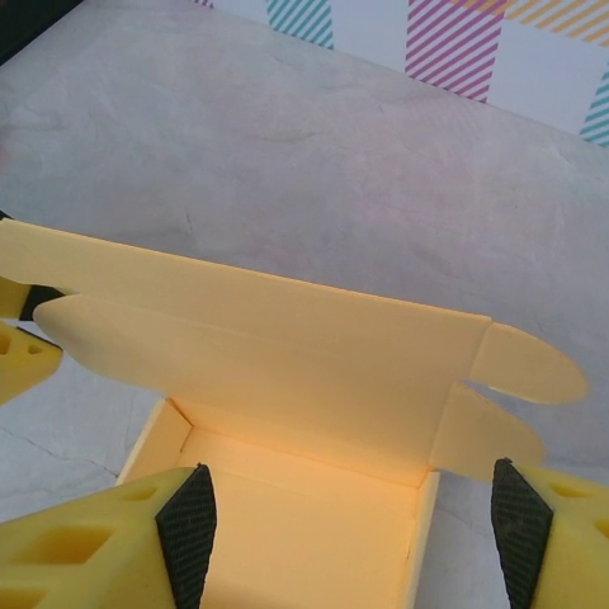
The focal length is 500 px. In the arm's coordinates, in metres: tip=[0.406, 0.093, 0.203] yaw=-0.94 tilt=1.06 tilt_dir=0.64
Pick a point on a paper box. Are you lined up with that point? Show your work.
Paper box: pixel (324, 402)
Spot straight below the gripper: (361, 589)
Offset right in the picture ≈ -0.013 m
Offset up in the picture ≈ 0.059 m
Picture right, in the arm's axes = (cos(yaw), sin(yaw)) = (cos(-0.94), sin(-0.94)) = (0.590, -0.808)
Picture up, in the arm's axes = (-sin(yaw), cos(yaw)) = (0.808, 0.590)
Move = offset right × picture right + offset up × picture up = -0.013 × (0.590, -0.808) + 0.059 × (0.808, 0.590) = (0.040, 0.045) m
Target = tip + move = (0.406, 0.093) + (0.040, 0.045) = (0.446, 0.138) m
Distance to move = √(0.040² + 0.045²) = 0.060 m
Lined up (within 0.02 m)? 0.060 ≥ 0.02, so no
